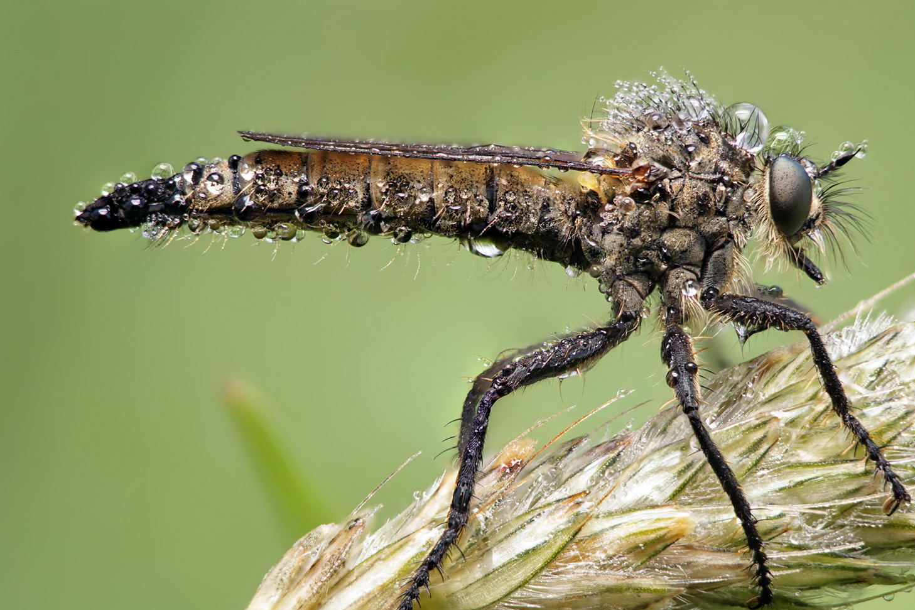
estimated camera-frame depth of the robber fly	20 millimetres
